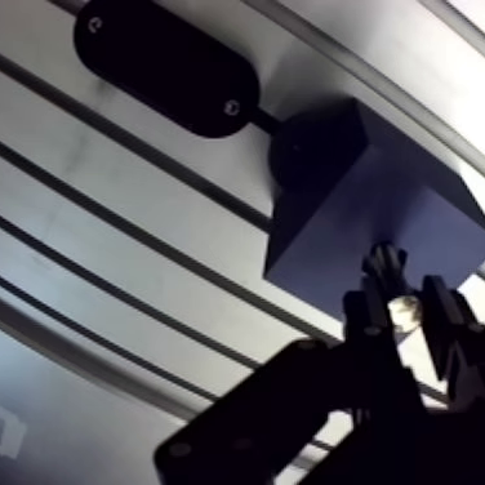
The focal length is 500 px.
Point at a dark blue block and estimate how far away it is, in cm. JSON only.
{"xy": [373, 192], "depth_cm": 19.0}
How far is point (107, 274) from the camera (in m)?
0.296
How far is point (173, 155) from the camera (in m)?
0.255
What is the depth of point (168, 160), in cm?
26.3
